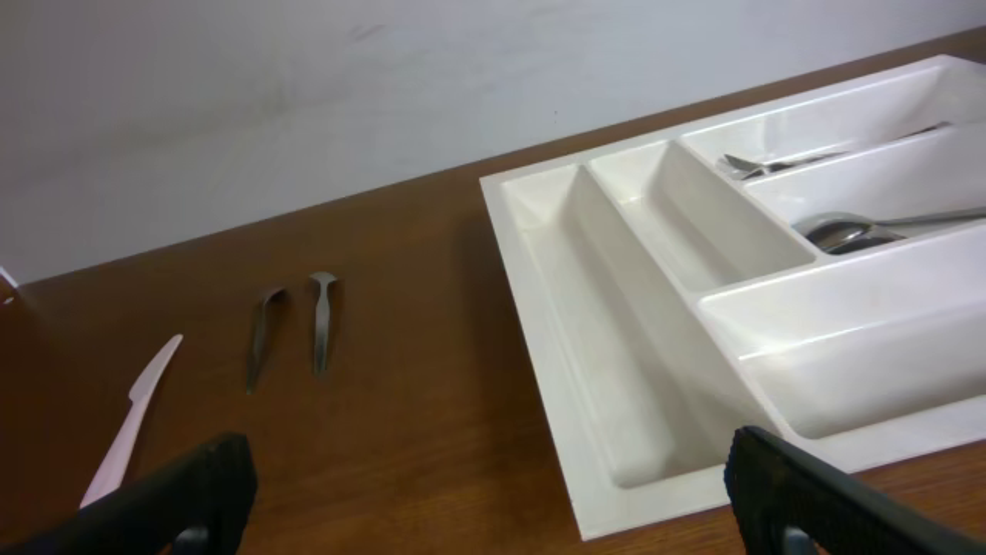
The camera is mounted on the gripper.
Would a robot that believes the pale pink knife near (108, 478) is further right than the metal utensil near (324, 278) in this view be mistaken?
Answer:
yes
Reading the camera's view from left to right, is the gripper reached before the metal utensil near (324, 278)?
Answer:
no
